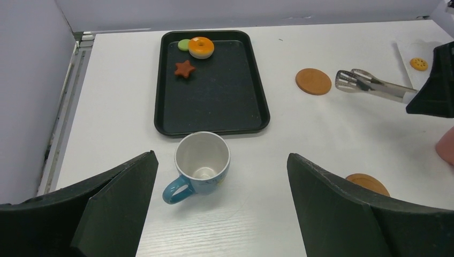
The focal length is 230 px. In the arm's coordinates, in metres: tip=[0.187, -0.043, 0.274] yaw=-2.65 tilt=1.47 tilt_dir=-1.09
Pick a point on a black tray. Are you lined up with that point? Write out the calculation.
Black tray: pixel (213, 101)
Going straight down, the gripper lands at: (219, 234)
Error right in the image ≈ -0.024 m
Error up in the image ≈ 0.282 m
Image right, in the arm's axes = (cos(yaw), sin(yaw)) = (cos(-2.65), sin(-2.65)) = (-0.882, -0.472)
Image up, in the arm's axes = (-sin(yaw), cos(yaw)) = (0.472, -0.882)
Move = error right × image right + error up × image up = -0.024 × (-0.882, -0.472) + 0.282 × (0.472, -0.882) = (0.154, -0.237) m
Goal = tip + move = (0.187, -0.043) + (0.154, -0.237) = (0.341, -0.280) m
Distance to move = √(0.154² + (-0.237)²) = 0.283 m
Lined up (within 0.02 m)? 0.283 ≥ 0.02, so no
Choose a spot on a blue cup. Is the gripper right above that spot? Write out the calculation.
Blue cup: pixel (202, 152)
Going straight down, the gripper lands at: (219, 234)
Error right in the image ≈ -0.033 m
Error up in the image ≈ 0.120 m
Image right, in the arm's axes = (cos(yaw), sin(yaw)) = (cos(-2.65), sin(-2.65)) = (-0.882, -0.472)
Image up, in the arm's axes = (-sin(yaw), cos(yaw)) = (0.472, -0.882)
Move = error right × image right + error up × image up = -0.033 × (-0.882, -0.472) + 0.120 × (0.472, -0.882) = (0.086, -0.090) m
Goal = tip + move = (0.187, -0.043) + (0.086, -0.090) = (0.273, -0.133) m
Distance to move = √(0.086² + (-0.090)²) = 0.124 m
Lined up (within 0.02 m)? 0.124 ≥ 0.02, so no
